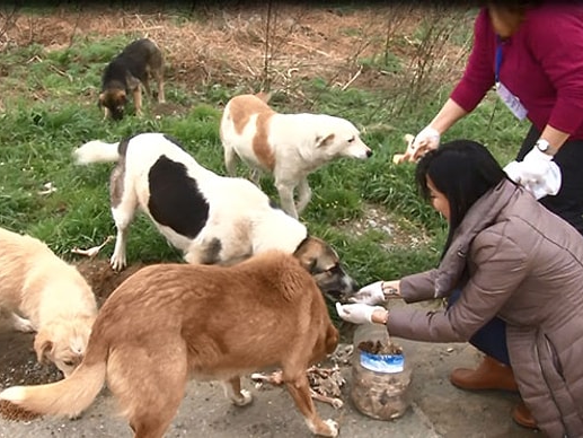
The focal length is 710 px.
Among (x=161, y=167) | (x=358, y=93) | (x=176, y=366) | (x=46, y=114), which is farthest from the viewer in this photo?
(x=358, y=93)

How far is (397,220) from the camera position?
5.38 metres

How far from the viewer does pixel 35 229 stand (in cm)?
480

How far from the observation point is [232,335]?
294 centimetres

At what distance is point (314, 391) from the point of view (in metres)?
3.65

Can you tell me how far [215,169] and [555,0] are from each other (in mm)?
3230

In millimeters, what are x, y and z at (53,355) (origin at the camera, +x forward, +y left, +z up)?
(3263, 1090, -623)

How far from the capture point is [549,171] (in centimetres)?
335

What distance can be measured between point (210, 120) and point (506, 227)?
14.3ft

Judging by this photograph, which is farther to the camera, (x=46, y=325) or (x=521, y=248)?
(x=46, y=325)

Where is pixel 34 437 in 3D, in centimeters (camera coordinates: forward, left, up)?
(328, 119, -101)

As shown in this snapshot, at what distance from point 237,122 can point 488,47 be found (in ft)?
7.80

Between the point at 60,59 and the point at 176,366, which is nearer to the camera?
the point at 176,366

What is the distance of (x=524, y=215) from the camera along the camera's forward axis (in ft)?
9.37

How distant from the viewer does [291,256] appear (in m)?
3.35

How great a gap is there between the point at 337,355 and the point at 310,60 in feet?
19.8

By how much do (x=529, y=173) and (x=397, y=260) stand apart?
1.56 metres

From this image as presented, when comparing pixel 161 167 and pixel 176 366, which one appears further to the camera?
pixel 161 167

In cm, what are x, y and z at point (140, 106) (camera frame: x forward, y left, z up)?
(761, 161, 120)

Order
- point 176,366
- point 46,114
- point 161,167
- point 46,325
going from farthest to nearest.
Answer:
point 46,114 > point 161,167 > point 46,325 > point 176,366

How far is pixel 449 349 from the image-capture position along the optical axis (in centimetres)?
403

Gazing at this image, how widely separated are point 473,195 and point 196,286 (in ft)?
3.83

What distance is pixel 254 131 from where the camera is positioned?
534 cm
